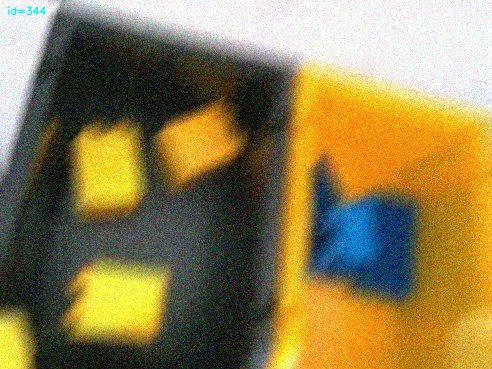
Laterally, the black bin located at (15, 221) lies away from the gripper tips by 86 mm left.
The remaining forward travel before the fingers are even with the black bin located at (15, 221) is 73 mm.
